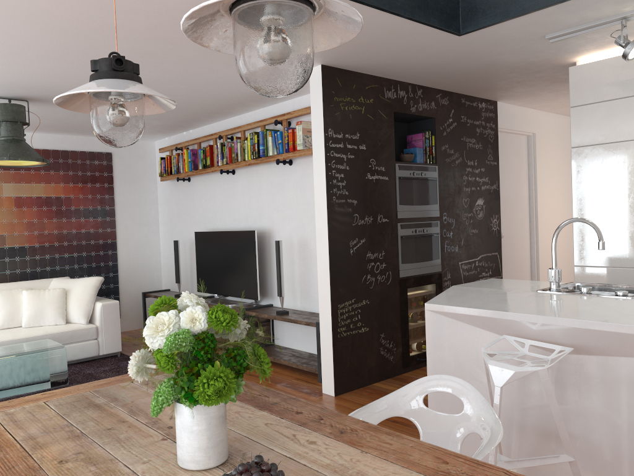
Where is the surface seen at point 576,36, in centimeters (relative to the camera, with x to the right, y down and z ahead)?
(174, -135, 370)

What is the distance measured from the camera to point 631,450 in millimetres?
2317

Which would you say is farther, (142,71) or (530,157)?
(530,157)

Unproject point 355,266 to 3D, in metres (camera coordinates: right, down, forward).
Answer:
(0.30, 0.23, 4.33)

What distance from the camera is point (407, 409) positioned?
219cm

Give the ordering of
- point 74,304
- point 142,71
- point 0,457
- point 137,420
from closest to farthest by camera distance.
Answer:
point 0,457 < point 137,420 < point 142,71 < point 74,304

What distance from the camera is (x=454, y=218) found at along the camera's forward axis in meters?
5.21

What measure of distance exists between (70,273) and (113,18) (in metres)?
4.45

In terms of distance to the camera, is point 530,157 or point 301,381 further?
point 530,157

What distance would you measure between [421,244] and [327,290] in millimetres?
1146

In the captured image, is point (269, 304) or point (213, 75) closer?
point (213, 75)

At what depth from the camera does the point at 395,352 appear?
4647 millimetres

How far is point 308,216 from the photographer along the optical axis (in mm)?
5143

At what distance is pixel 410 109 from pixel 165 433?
12.5 feet

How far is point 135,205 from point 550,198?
5220 mm

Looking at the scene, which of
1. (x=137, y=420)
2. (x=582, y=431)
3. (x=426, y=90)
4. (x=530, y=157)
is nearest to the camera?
(x=137, y=420)

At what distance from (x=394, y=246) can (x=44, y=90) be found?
317cm

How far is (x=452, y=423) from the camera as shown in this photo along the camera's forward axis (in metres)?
2.10

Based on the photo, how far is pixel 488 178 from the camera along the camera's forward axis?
18.4ft

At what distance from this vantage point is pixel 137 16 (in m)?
3.02

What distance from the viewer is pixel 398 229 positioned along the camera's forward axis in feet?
15.3

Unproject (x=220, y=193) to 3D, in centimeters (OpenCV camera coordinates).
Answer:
(-111, -51, 628)

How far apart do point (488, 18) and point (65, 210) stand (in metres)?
5.38
